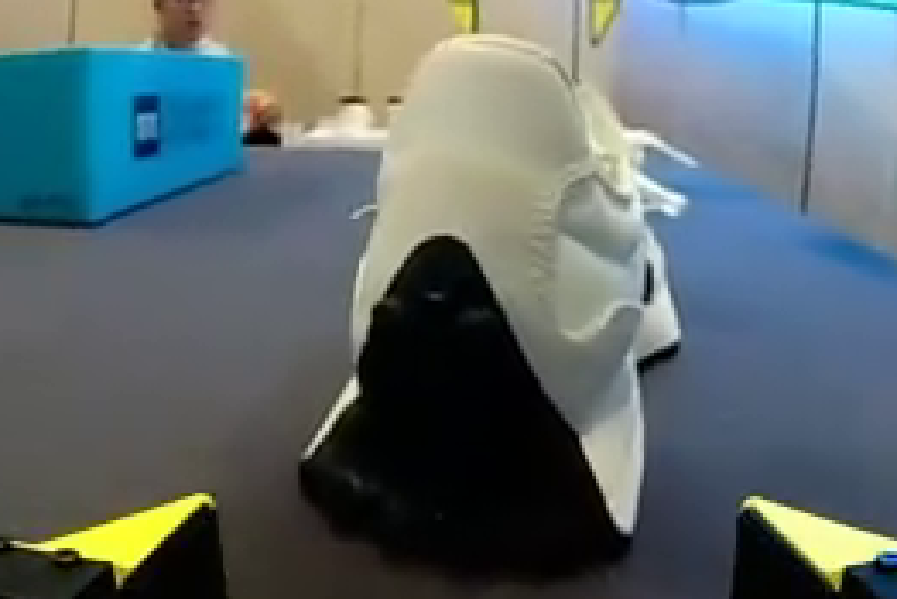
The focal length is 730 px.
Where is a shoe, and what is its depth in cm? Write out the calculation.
Pixel: (477, 443)
Endpoints: (359, 272), (634, 343)
Apparent span = sqrt((634 - 359)^2 + (343 - 272)^2) = 284 px
Real span: about 6.9 cm
Depth = focal length * real span / apparent span = 730 * 6.9 / 284 = 17.7 cm
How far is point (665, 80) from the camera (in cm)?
231.2
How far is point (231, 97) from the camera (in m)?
0.81
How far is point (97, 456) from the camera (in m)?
0.20
